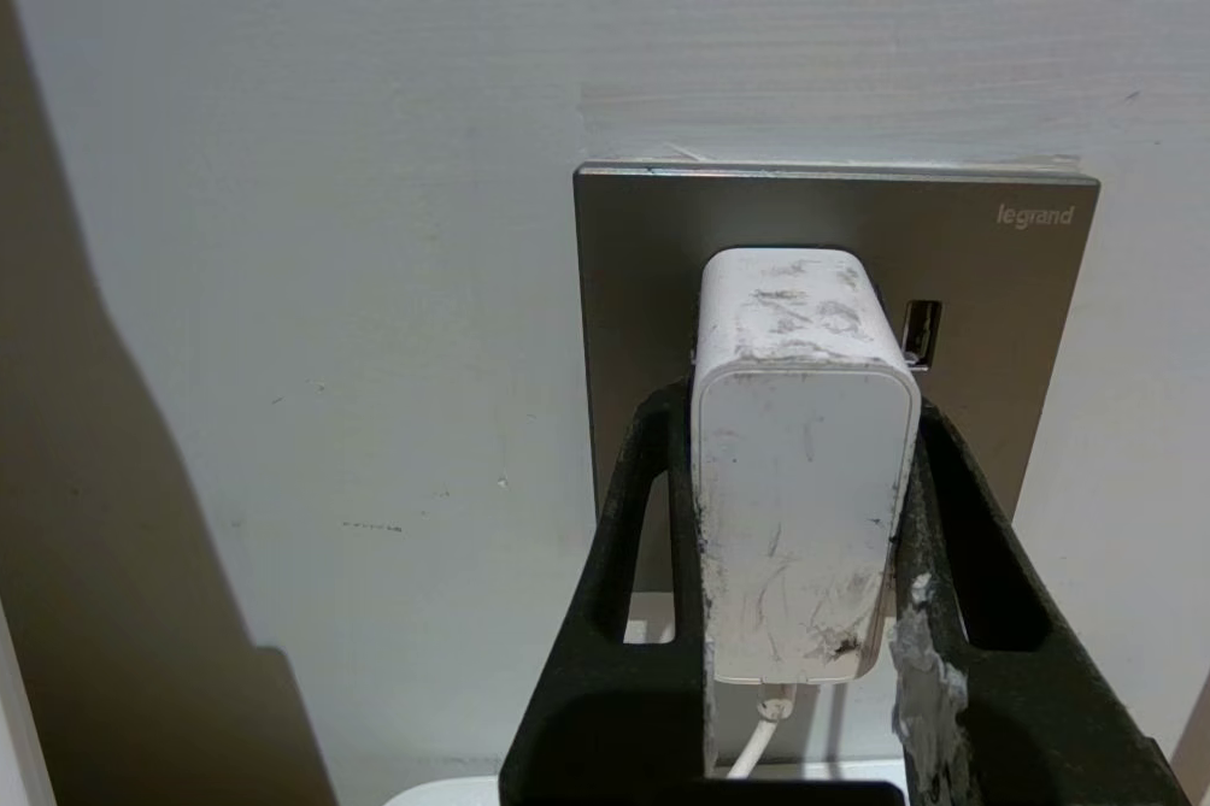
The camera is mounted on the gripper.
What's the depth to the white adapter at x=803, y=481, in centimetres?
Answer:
10.8 centimetres
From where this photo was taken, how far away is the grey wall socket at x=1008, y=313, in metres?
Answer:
0.142 metres
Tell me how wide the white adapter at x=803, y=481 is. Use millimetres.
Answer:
30 millimetres
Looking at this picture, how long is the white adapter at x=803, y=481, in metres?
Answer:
0.070 metres
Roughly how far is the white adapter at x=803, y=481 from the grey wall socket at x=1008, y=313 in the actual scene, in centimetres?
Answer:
6.1 centimetres
